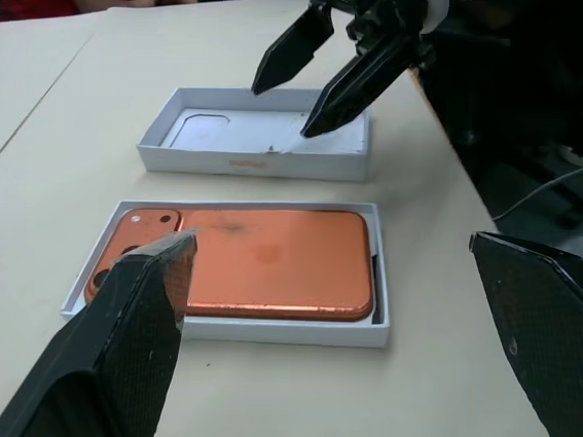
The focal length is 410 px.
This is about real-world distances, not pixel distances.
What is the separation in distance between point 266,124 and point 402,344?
0.240 m

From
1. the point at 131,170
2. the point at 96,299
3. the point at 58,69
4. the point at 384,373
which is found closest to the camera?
the point at 96,299

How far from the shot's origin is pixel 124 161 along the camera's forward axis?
1.181ft

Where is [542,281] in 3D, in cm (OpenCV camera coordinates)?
(4.6, 1.2, 7.4)

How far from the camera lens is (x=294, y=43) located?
0.283 m

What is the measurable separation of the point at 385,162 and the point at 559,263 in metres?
0.267

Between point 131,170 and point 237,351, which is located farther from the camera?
point 131,170

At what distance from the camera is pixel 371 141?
35.5 centimetres

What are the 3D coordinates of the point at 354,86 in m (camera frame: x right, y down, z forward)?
(0.035, -0.074, 0.228)

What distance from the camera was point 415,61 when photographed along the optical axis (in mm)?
238

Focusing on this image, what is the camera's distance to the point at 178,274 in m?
0.088

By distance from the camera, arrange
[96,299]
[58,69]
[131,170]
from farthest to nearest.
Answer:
[58,69]
[131,170]
[96,299]

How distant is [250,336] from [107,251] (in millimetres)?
112

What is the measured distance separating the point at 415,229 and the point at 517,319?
0.200 meters

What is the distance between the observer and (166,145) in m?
0.374

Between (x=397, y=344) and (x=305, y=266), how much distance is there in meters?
0.067

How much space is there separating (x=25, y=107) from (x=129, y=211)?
0.265 m

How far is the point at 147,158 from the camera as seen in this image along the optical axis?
339 mm

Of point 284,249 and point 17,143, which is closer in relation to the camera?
point 284,249

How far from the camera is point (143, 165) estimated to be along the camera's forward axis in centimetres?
35.4

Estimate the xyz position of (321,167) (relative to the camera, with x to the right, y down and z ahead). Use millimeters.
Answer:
(23, -39, 310)

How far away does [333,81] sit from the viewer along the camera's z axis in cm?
23.5

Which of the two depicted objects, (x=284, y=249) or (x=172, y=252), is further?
(x=284, y=249)
